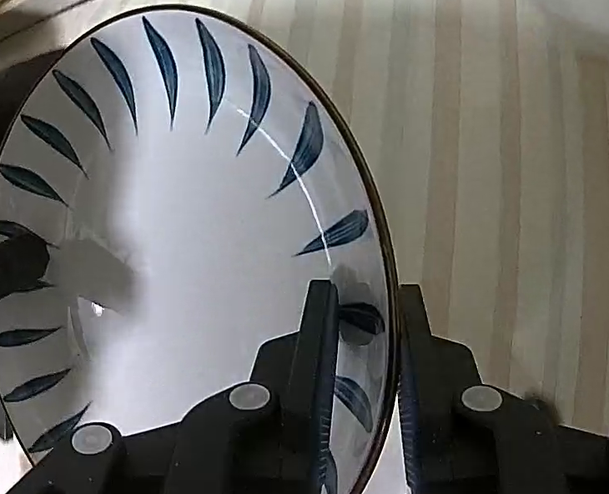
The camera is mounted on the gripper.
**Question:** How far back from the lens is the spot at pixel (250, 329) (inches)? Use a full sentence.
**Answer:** From the lens, the spot at pixel (250, 329) is about 5.9 inches away.

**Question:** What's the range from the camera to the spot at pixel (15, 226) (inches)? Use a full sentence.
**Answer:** The camera sees the spot at pixel (15, 226) at a depth of 7.1 inches.

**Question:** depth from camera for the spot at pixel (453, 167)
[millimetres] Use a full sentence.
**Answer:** From where the picture was taken, the spot at pixel (453, 167) is about 251 millimetres away.

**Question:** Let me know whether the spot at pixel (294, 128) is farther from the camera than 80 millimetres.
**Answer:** Yes

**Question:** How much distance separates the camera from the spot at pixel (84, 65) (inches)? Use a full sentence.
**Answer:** Relative to the camera, the spot at pixel (84, 65) sits at a depth of 6.3 inches.

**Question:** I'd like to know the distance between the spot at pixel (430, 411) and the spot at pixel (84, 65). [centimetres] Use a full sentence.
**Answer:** The 3D distance between the spot at pixel (430, 411) and the spot at pixel (84, 65) comes to 15.4 centimetres.

